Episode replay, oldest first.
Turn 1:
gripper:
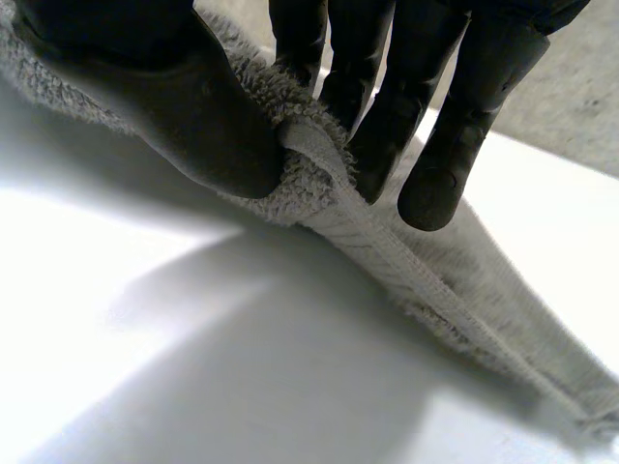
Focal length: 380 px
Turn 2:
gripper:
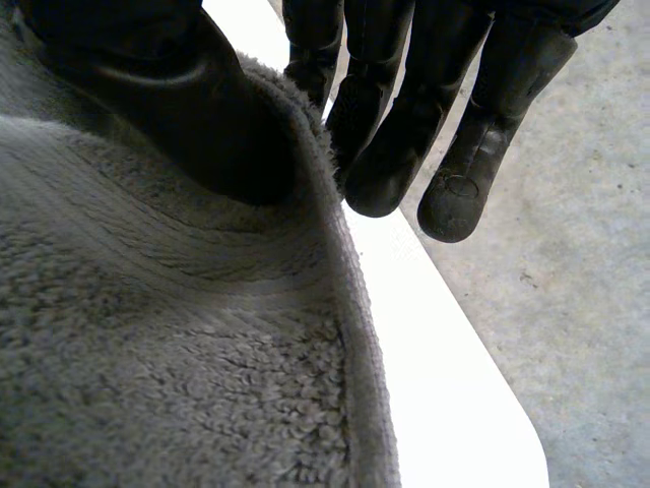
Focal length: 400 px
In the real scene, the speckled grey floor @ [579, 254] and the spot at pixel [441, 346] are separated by 0.243 metres, point to point.
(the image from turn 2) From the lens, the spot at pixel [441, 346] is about 0.480 metres away.
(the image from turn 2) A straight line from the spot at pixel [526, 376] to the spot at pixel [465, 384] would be 0.191 metres long.
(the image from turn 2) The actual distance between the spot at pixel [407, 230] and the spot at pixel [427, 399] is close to 0.286 metres.
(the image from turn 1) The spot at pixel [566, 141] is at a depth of 0.523 metres.
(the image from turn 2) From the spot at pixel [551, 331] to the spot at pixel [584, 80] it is 0.343 metres.
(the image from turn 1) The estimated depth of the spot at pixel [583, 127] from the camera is 0.509 metres.
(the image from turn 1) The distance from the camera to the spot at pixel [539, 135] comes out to 0.539 metres.
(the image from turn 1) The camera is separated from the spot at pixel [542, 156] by 0.504 metres.
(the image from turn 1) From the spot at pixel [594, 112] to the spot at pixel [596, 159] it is 0.063 metres.
